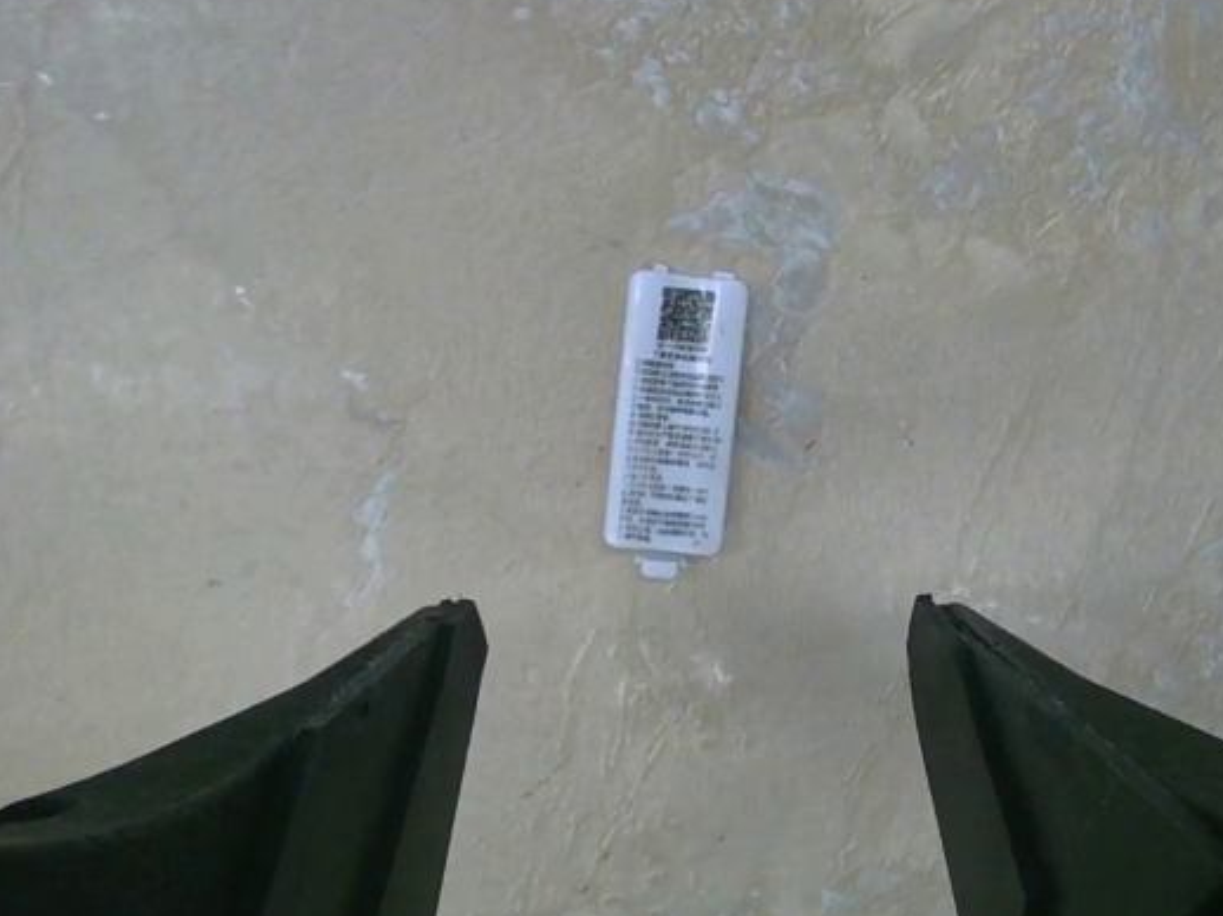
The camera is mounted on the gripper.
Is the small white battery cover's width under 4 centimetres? yes
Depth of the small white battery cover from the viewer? 20.7 centimetres
